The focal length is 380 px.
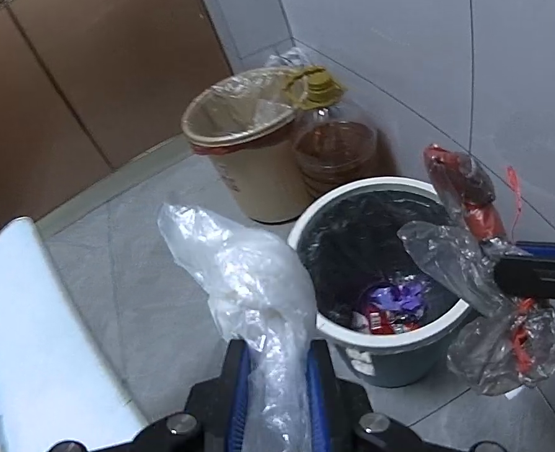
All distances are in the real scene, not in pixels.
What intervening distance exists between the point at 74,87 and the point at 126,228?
43.2cm

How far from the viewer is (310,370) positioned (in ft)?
0.338

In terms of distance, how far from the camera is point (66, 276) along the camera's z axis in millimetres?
991

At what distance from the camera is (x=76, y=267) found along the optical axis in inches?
39.41

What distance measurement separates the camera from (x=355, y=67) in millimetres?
644

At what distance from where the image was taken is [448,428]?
49.4cm

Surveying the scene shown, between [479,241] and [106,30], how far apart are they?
3.261 feet

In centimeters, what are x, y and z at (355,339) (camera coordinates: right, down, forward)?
(8.1, 11.6, 37.7)

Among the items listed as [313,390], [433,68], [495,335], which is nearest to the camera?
[313,390]

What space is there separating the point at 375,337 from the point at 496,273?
0.237 metres

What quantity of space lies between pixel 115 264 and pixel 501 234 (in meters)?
0.966

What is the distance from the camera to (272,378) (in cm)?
10.9

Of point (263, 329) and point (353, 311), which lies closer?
point (263, 329)

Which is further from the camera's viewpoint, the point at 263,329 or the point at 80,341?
the point at 80,341

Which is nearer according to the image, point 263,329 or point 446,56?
point 263,329

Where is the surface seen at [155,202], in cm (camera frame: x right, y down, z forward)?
(-35.5, -7.3, 107.8)

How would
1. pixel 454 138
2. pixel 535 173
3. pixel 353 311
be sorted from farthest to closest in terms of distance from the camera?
pixel 353 311, pixel 454 138, pixel 535 173

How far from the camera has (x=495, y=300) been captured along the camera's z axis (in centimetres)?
15.4

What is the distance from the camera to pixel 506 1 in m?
0.260

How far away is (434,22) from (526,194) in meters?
0.228

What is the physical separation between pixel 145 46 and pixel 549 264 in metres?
1.024

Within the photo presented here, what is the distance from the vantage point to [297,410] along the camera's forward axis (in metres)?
0.108

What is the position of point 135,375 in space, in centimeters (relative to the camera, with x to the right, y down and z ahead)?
(-30.0, 31.1, 71.8)
